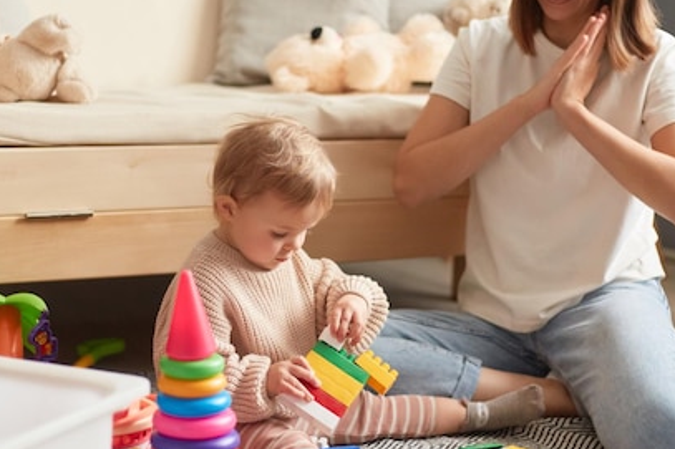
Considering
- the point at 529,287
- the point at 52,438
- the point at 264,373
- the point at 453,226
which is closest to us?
the point at 52,438

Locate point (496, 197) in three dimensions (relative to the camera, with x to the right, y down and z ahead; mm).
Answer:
(238, -40, 1890)

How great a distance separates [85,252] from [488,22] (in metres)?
0.72

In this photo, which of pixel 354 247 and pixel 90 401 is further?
pixel 354 247

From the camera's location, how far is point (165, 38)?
102 inches

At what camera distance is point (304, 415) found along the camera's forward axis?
1473 millimetres

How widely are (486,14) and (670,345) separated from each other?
106 centimetres

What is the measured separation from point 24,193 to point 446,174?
2.06ft

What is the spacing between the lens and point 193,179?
6.39 feet

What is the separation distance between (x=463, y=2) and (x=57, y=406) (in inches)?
61.3

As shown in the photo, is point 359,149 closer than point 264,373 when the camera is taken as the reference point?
No

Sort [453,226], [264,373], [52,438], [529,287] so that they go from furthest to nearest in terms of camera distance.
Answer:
[453,226]
[529,287]
[264,373]
[52,438]

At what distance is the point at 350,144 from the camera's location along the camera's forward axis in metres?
2.08

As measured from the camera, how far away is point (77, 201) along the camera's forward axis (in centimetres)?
185

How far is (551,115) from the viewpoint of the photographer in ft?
6.10

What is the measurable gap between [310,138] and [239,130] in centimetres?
9

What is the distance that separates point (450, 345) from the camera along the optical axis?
182cm

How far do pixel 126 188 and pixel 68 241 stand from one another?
0.40 feet

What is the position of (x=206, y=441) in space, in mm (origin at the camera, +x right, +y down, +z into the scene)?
(-137, 226, 1304)

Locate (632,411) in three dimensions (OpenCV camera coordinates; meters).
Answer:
(0.37, 0.24, 1.61)

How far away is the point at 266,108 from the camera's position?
6.80 ft

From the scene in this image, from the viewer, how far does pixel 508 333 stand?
1862 mm

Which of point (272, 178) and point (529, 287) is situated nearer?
point (272, 178)
